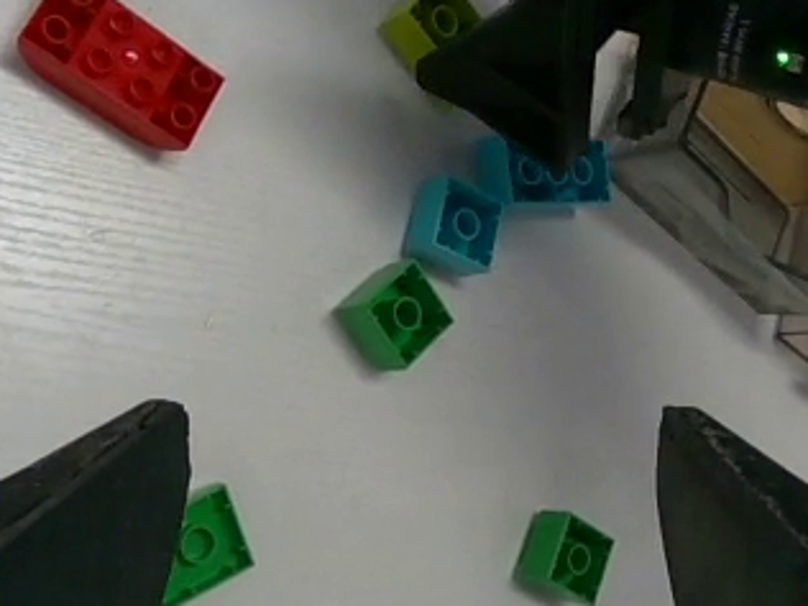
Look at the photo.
What's the grasp width for the long red brick located at <121, 57>? In inches, please. Reply in plain English.

roughly 1.4 inches

Can you tell how far the long red brick located at <121, 57> is from the camera? In inches, please. Reply in plain English.

The long red brick located at <121, 57> sits about 13.2 inches away.

